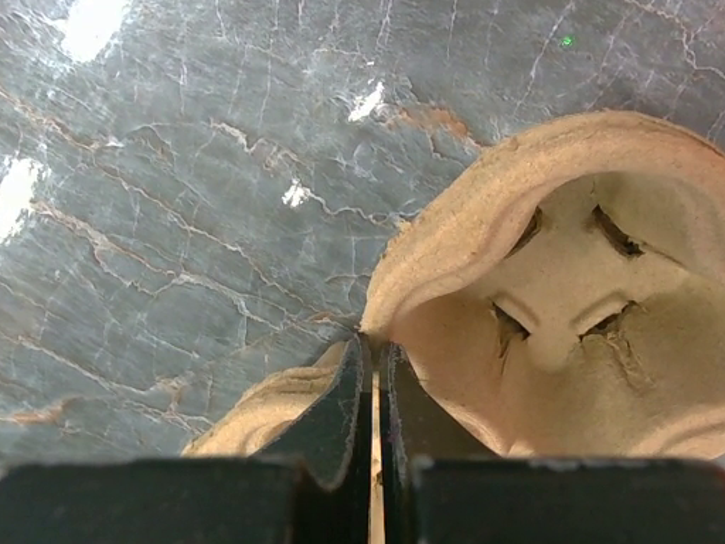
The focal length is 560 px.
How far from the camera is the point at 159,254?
21.2 centimetres

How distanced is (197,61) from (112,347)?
132 mm

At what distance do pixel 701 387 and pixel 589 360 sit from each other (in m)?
0.034

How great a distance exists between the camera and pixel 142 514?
1.28 inches

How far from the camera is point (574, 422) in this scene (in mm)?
171

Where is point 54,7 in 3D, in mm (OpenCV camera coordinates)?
(-93, -80, 171)

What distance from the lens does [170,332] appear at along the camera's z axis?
0.762ft

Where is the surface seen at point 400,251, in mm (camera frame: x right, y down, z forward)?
(10, -5, 143)

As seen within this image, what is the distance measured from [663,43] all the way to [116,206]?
18.6cm

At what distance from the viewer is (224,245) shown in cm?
20.6

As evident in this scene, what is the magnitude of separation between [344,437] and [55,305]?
19.5 cm

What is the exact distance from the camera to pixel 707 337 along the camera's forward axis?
0.498 feet

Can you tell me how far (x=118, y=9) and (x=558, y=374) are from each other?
0.180 meters

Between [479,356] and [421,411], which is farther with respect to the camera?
[479,356]

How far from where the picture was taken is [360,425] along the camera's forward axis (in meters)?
0.091

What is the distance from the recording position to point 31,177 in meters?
0.203

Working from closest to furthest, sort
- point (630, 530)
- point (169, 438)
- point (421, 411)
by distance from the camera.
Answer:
1. point (630, 530)
2. point (421, 411)
3. point (169, 438)

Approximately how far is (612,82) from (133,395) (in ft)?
0.758

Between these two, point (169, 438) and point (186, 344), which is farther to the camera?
point (169, 438)

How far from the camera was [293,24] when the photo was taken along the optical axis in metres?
0.163

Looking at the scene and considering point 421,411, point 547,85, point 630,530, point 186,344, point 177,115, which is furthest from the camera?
point 186,344

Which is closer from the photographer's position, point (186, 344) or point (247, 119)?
point (247, 119)

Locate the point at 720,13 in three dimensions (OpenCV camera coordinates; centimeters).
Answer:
(9.7, -7.0, 14.5)
